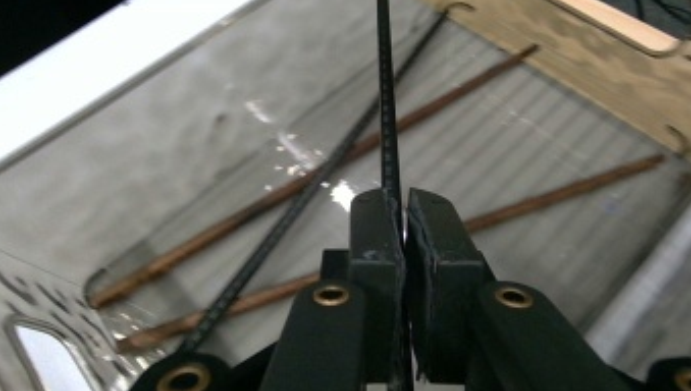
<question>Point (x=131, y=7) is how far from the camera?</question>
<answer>11.2 inches</answer>
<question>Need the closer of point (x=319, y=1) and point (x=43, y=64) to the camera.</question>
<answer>point (x=319, y=1)</answer>
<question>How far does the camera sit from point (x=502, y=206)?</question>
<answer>7.9 inches</answer>
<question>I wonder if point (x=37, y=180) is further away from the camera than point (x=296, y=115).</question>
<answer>no</answer>
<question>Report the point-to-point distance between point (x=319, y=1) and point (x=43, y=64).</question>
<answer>7.4 inches</answer>
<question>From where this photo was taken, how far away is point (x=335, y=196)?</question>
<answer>8.3 inches</answer>
